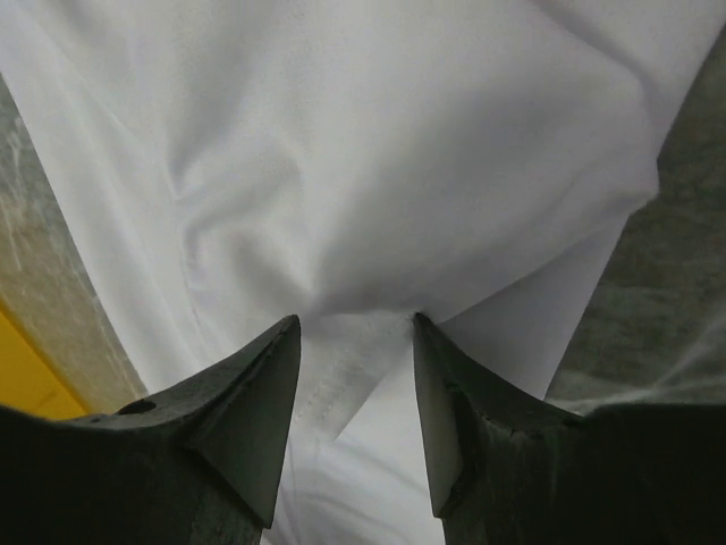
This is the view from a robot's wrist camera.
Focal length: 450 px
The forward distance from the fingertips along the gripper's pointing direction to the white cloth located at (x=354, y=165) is 20 millimetres.
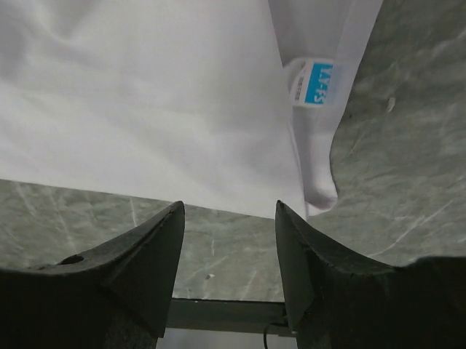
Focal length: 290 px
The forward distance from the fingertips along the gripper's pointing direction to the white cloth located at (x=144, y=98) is 61 millimetres.
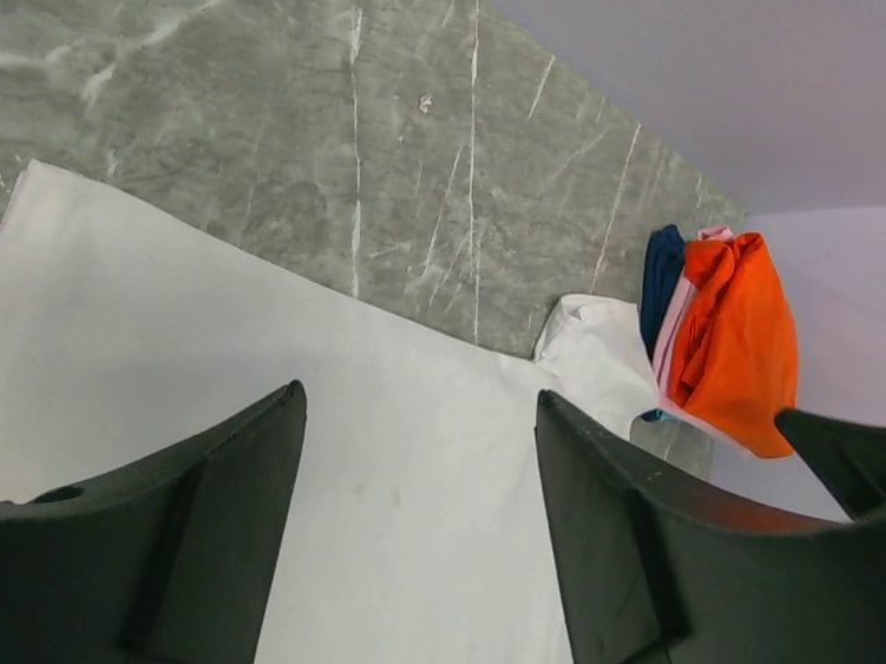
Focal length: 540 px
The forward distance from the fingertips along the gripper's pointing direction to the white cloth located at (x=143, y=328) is 79 millimetres.
